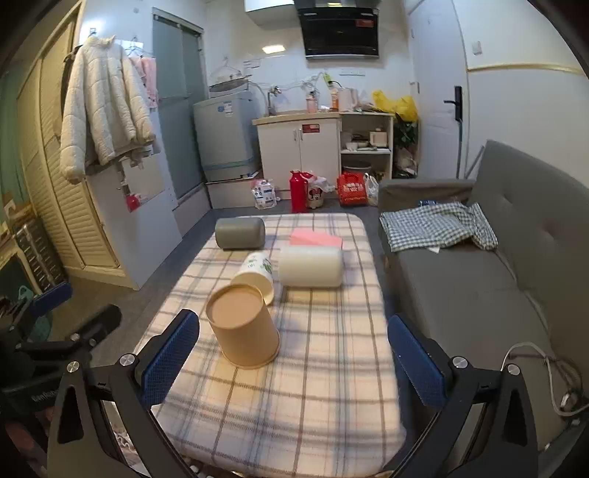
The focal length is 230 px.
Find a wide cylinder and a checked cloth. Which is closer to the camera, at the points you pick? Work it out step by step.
Wide cylinder: at (303, 266), depth ≈ 35.7 cm
Checked cloth: at (438, 224), depth ≈ 81.7 cm
Depths: 35.7 < 81.7
Answer: wide cylinder
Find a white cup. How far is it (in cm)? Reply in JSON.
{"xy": [254, 273], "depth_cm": 33.3}
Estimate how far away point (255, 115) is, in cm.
194.5
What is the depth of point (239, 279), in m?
0.34
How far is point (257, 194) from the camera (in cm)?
196.5
